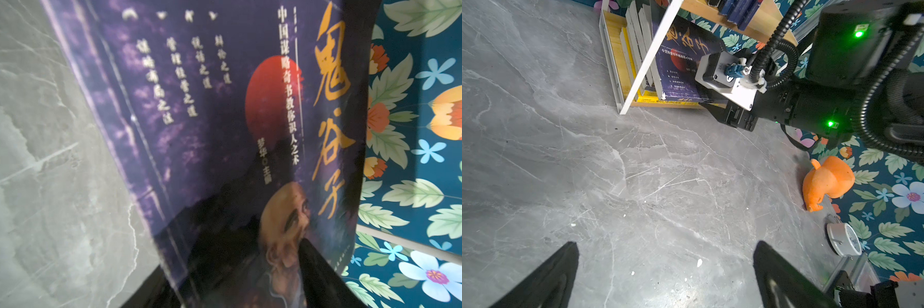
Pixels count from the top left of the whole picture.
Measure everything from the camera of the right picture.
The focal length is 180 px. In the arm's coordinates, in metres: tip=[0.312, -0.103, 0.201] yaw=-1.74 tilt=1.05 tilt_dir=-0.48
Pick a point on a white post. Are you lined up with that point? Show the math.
White post: pixel (653, 50)
Going straight down, the gripper lands at: (597, 256)
Error right in the image ≈ 0.000 m
Error up in the image ≈ 0.199 m
Image right, in the arm's axes = (cos(yaw), sin(yaw)) = (cos(-1.74), sin(-1.74)) = (-0.168, -0.986)
Image up, in the arm's axes = (-sin(yaw), cos(yaw)) = (0.986, -0.168)
Move = error right × image right + error up × image up = 0.000 × (-0.168, -0.986) + 0.199 × (0.986, -0.168) = (0.196, -0.033) m
Goal = tip + move = (0.312, -0.103) + (0.196, -0.033) = (0.508, -0.136) m
Length of the move = √(0.196² + (-0.033)²) = 0.199 m
Lined up (within 0.02 m)? 0.199 ≥ 0.02, so no
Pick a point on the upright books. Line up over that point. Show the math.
Upright books: pixel (640, 40)
Going straight down, the gripper lands at: (597, 256)
Error right in the image ≈ -0.004 m
Error up in the image ≈ 0.290 m
Image right, in the arm's axes = (cos(yaw), sin(yaw)) = (cos(-1.74), sin(-1.74)) = (-0.168, -0.986)
Image up, in the arm's axes = (-sin(yaw), cos(yaw)) = (0.986, -0.168)
Move = error right × image right + error up × image up = -0.004 × (-0.168, -0.986) + 0.290 × (0.986, -0.168) = (0.287, -0.045) m
Goal = tip + move = (0.312, -0.103) + (0.287, -0.045) = (0.599, -0.148) m
Length of the move = √(0.287² + (-0.045)²) = 0.291 m
Already lined up (within 0.02 m)? 0.291 ≥ 0.02, so no
